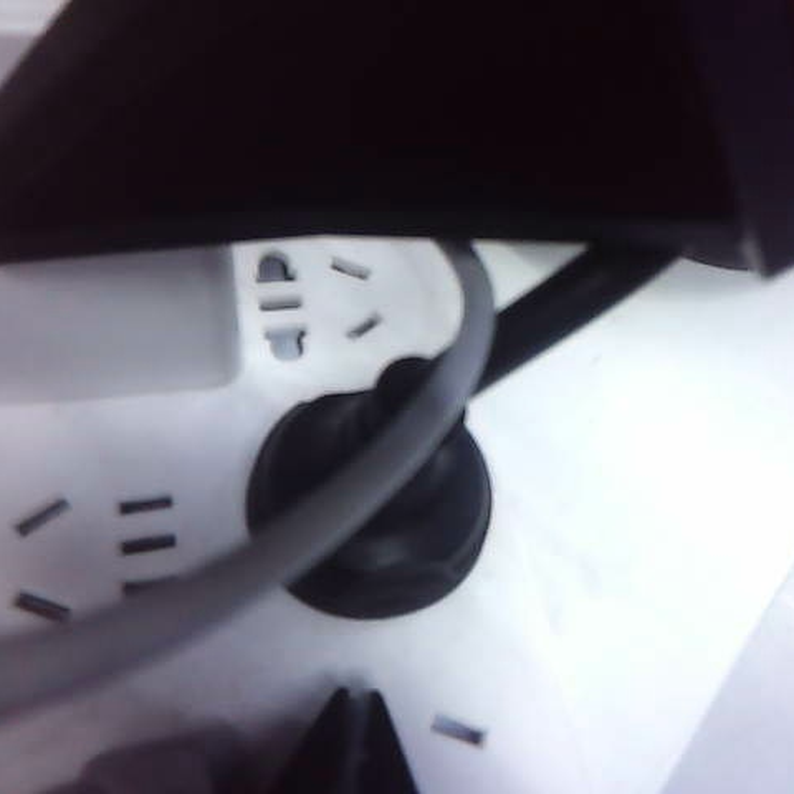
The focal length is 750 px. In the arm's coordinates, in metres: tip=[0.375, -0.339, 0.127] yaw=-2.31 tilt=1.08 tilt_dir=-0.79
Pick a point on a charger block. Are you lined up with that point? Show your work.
Charger block: at (76, 325)
Spot straight below the gripper: (354, 719)
Offset right in the image ≈ -0.042 m
Offset up in the image ≈ 0.044 m
Image right, in the arm's axes = (cos(yaw), sin(yaw)) = (cos(-2.31), sin(-2.31)) = (-0.674, -0.739)
Image up, in the arm's axes = (-sin(yaw), cos(yaw)) = (0.739, -0.674)
Move = offset right * image right + offset up * image up = -0.042 * (-0.674, -0.739) + 0.044 * (0.739, -0.674) = (0.061, 0.001) m
New position = tip + move = (0.375, -0.339) + (0.061, 0.001) = (0.436, -0.338) m
Distance to move = sqrt(0.061^2 + 0.001^2) = 0.061 m
Lined up (within 0.02 m)? 0.061 >= 0.02, so no
